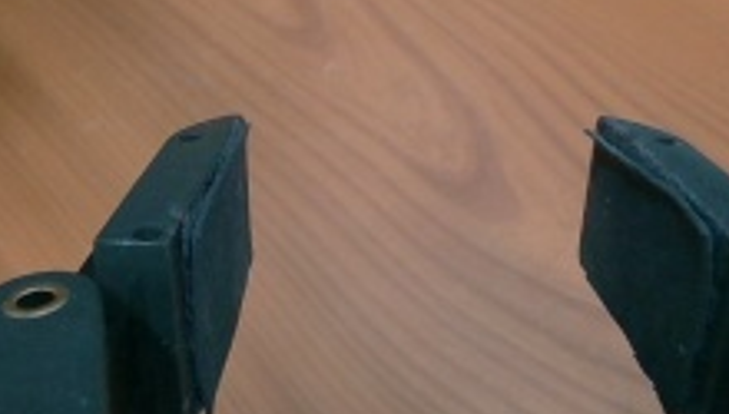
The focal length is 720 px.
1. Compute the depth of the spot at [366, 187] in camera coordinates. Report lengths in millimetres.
Around 190 mm.
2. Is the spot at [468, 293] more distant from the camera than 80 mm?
Yes
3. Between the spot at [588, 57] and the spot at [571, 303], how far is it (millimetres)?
Estimated: 86 mm.
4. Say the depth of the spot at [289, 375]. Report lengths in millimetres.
162 mm.
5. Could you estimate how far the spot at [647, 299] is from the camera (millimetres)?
90 mm or so.
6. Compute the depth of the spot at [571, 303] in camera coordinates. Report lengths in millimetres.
Roughly 177 mm.
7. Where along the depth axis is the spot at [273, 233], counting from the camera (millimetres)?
Its depth is about 180 mm.
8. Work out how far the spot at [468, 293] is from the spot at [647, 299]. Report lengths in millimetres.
The distance is about 87 mm.
